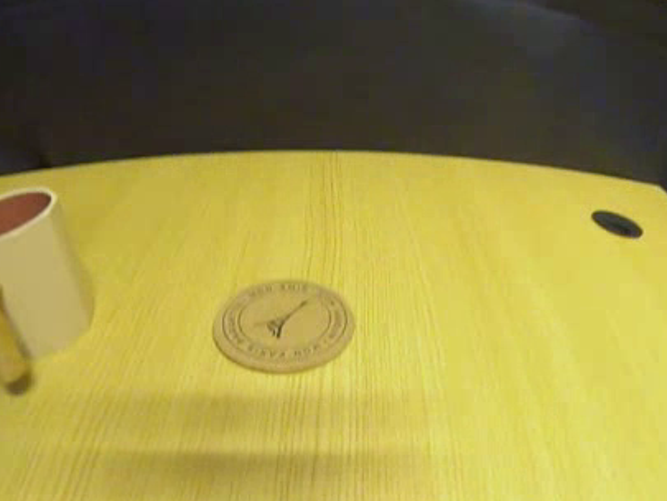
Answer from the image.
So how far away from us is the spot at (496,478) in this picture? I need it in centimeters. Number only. 23.3
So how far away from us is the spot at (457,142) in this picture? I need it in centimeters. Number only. 60.6
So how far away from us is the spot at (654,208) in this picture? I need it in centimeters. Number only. 56.6
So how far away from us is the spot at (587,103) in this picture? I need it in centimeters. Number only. 54.8
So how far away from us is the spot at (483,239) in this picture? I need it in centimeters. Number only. 45.9
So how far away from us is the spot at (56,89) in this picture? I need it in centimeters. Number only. 52.4
